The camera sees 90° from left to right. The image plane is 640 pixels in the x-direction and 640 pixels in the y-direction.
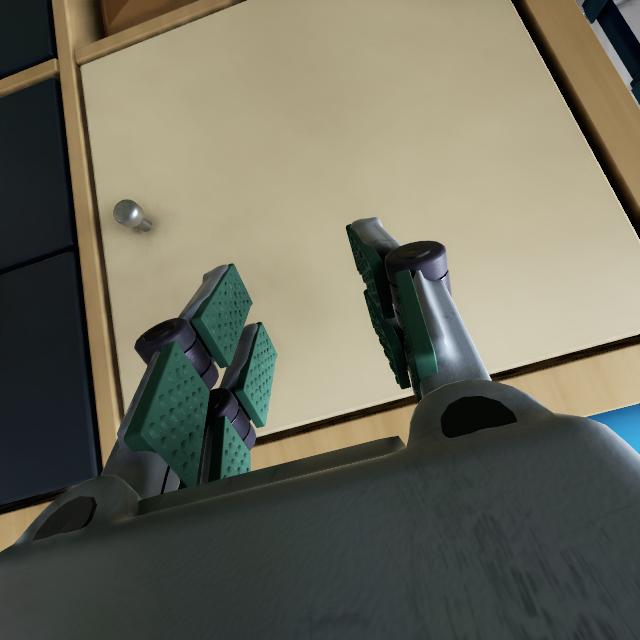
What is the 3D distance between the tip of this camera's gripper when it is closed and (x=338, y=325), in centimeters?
7.6

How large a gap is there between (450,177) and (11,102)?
37.7cm

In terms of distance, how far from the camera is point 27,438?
0.22m

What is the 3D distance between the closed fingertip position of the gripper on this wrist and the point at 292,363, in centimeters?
8.1

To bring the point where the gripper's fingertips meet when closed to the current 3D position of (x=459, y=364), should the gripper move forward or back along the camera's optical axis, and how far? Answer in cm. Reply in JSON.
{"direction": "back", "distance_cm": 7.6}

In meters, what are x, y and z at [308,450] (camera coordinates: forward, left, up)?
(0.190, 0.007, -0.077)

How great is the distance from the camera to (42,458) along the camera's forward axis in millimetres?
215

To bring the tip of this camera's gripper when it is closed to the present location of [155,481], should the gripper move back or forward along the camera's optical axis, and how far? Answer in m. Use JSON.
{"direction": "back", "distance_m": 0.072}

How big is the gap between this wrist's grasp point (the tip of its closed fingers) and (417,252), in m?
0.06

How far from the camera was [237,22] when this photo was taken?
262mm

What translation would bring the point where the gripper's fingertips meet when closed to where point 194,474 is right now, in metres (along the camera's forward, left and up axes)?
(-0.059, 0.023, -0.036)

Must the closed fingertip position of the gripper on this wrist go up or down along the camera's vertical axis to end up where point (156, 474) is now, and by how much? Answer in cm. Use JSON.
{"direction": "down", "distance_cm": 3.0}

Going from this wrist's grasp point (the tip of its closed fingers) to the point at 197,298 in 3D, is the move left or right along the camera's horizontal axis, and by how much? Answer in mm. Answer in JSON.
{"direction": "left", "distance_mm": 36}

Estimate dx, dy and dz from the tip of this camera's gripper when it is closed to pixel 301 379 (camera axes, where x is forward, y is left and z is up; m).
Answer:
(0.072, 0.007, -0.039)

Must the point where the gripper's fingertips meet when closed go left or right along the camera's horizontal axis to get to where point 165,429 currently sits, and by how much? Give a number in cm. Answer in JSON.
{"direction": "left", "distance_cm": 2.7}

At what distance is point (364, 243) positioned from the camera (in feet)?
0.34

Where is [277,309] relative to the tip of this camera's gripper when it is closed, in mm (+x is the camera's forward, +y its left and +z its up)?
(82, 23, 5)

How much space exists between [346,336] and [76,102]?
0.995 feet

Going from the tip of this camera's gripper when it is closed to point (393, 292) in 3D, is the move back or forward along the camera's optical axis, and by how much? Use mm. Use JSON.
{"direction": "back", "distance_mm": 41}

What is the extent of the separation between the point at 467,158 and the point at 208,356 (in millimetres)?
210
